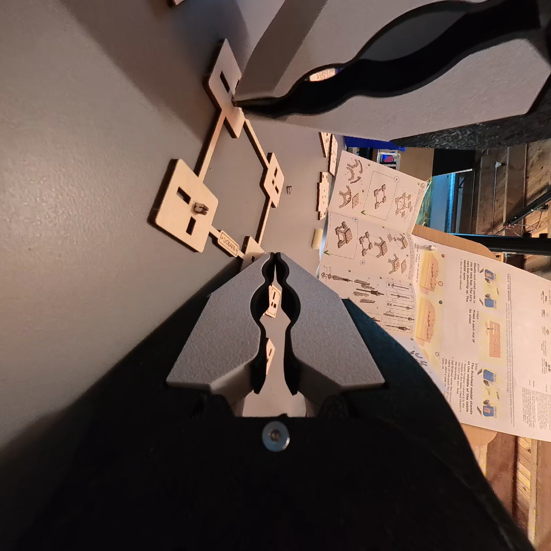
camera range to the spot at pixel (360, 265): 35.6 centimeters.
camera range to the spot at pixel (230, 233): 11.9 centimeters.
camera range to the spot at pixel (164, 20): 7.1 centimeters.
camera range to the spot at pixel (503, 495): 375.4 centimeters.
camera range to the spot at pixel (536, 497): 293.8 centimeters.
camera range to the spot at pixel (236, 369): 6.7 centimeters.
